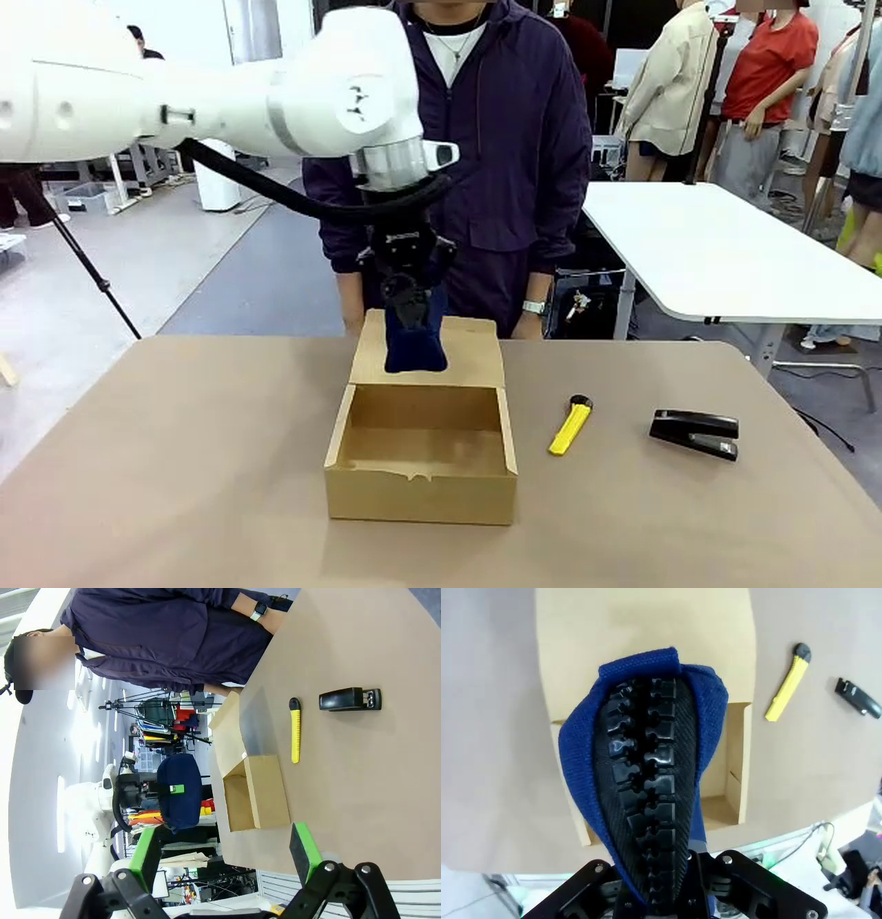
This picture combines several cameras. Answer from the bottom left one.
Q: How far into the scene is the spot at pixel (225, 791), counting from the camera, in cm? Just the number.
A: 80.5
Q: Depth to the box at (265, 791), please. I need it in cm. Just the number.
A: 58.5
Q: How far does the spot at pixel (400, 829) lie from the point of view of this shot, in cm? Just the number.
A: 28.4
